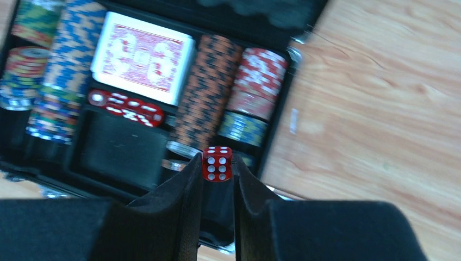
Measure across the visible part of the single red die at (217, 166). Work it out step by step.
True size: about 2.2 cm
Endpoints: (217, 146), (217, 181)
Apparent size = 181 - 146 = 35 px
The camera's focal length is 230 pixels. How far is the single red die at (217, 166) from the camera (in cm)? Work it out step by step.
Depth = focal length * true size / apparent size = 230 * 2.2 / 35 = 14.5 cm
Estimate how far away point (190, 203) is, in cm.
8.1
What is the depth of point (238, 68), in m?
0.23
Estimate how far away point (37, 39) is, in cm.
23.0
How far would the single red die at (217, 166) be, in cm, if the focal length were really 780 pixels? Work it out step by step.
Depth = focal length * true size / apparent size = 780 * 2.2 / 35 = 49.0 cm
